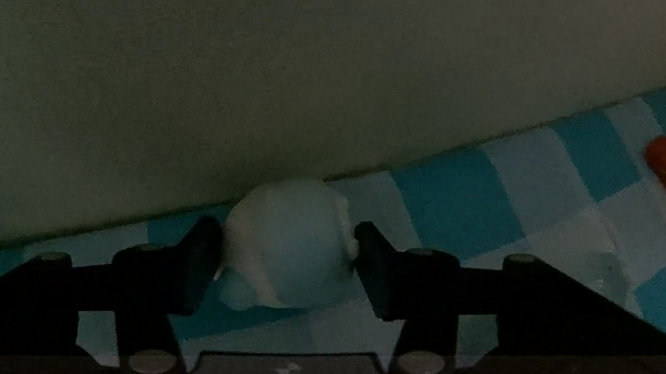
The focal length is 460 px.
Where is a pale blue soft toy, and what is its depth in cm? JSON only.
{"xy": [291, 246], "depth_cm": 13.7}
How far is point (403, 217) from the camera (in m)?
0.199
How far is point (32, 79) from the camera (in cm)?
10.1
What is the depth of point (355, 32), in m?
0.124
